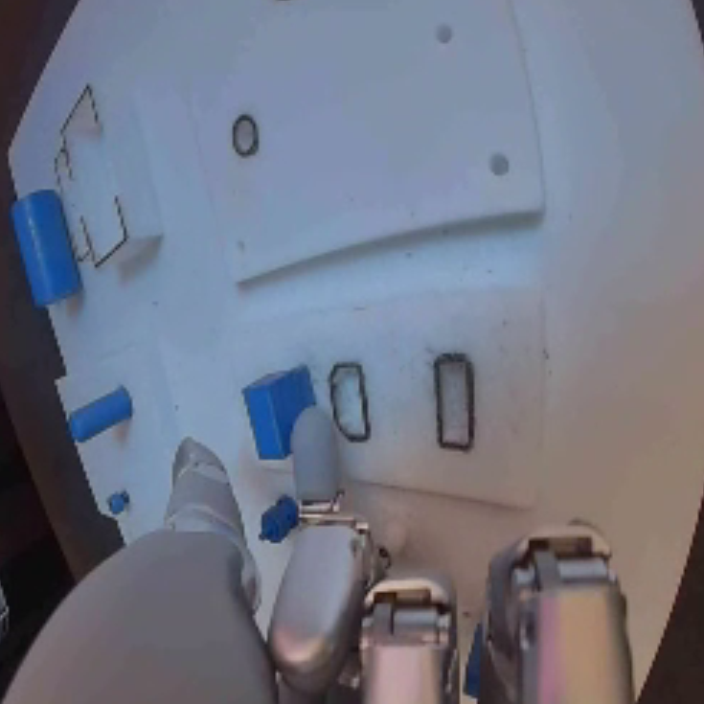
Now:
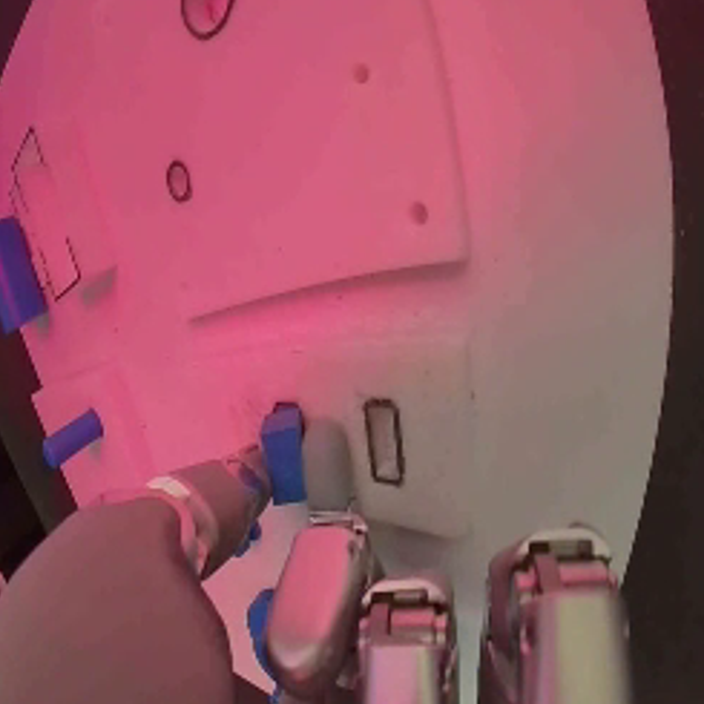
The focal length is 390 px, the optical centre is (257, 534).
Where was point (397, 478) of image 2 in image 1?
[466, 442]
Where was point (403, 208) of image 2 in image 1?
[482, 160]
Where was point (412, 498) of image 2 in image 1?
[481, 464]
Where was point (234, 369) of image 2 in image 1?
[289, 332]
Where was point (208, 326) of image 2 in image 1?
[261, 290]
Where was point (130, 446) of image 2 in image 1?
[161, 428]
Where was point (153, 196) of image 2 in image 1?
[215, 152]
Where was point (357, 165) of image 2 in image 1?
[437, 117]
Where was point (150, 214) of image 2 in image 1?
[210, 171]
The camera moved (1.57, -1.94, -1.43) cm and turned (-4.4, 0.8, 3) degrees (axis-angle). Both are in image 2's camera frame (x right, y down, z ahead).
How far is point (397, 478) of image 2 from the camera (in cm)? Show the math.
Match in image 1: (466, 442)
Lens distortion: too large to triangulate
Depth: about 12.2 cm
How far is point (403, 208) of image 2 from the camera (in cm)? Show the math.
Match in image 1: (482, 160)
Lens distortion: too large to triangulate
Depth: about 8.0 cm
